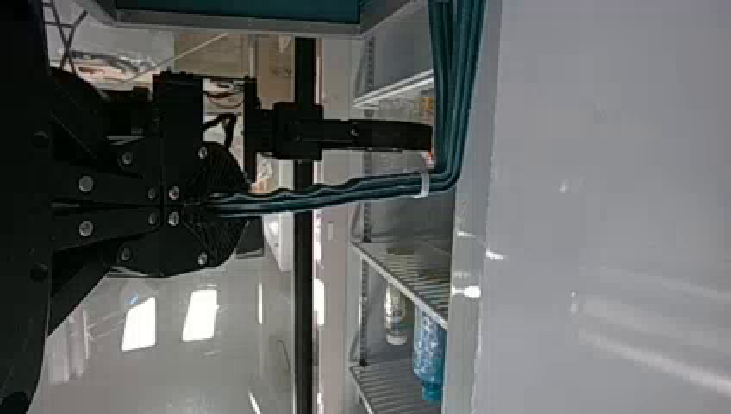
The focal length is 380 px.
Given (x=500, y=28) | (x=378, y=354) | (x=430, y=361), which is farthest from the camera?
(x=378, y=354)

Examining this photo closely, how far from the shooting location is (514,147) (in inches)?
11.16

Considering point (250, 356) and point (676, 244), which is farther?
point (250, 356)

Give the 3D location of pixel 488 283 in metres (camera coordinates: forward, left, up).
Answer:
(0.293, -0.097, -0.062)

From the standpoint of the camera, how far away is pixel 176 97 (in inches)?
12.53

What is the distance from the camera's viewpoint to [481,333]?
298 mm

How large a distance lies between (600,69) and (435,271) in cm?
34.3

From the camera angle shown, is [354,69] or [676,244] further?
[354,69]

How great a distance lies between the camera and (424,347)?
0.582 metres

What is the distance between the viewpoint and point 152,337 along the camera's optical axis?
769 millimetres

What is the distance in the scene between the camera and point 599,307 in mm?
335

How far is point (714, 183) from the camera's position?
1.168ft

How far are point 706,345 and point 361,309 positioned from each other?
52.9cm

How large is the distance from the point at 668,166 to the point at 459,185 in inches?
8.02

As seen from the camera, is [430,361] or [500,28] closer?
[500,28]

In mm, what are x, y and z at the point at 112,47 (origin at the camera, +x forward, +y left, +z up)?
(697, 476, 298)

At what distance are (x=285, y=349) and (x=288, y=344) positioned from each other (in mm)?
14

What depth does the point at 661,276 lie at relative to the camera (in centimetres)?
35.4

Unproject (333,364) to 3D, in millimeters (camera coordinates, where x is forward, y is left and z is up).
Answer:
(798, 69, -342)

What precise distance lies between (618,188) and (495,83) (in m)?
0.154

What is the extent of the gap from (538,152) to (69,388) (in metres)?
0.939

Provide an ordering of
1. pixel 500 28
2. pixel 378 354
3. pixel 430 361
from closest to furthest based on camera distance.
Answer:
1. pixel 500 28
2. pixel 430 361
3. pixel 378 354

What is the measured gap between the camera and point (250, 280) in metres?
0.816
